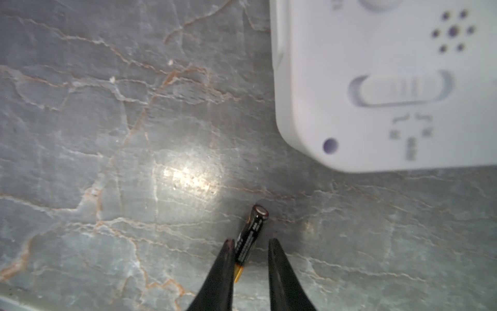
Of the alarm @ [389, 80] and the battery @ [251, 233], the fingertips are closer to the battery.
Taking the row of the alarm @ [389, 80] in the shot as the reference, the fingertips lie below it.
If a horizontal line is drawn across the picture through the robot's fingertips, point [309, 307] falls below it.
